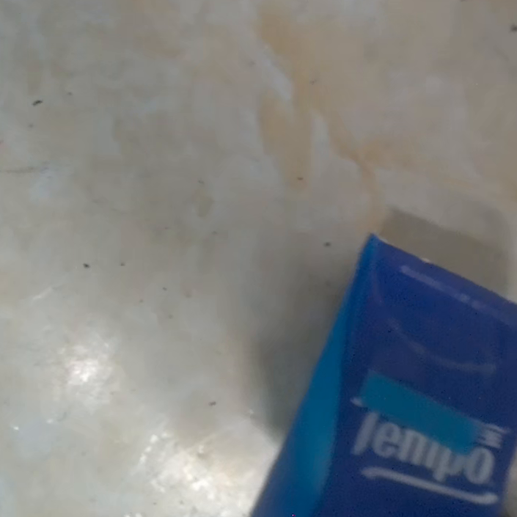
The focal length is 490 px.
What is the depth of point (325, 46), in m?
0.14
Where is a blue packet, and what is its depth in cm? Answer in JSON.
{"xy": [383, 487], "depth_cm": 11.0}
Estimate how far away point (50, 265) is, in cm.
14.7
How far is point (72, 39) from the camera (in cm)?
14.3
